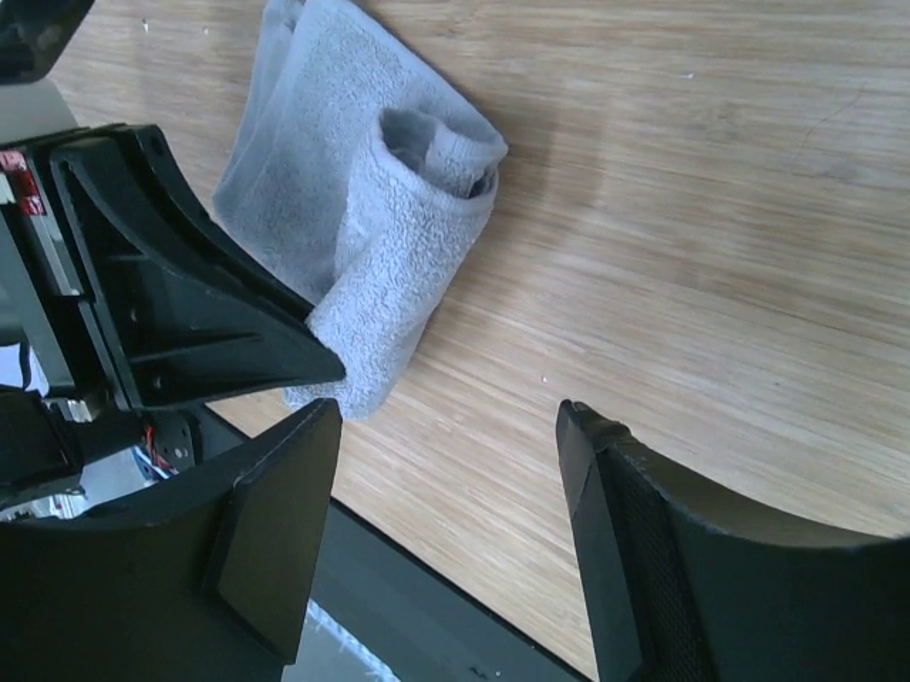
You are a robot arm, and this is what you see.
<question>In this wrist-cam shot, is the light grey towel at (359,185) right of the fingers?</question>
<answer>No.</answer>
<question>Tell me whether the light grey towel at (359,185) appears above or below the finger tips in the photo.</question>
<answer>Above.</answer>
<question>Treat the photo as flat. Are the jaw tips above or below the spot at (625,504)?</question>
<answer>Above.</answer>
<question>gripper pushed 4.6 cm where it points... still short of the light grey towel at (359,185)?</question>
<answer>Yes.</answer>
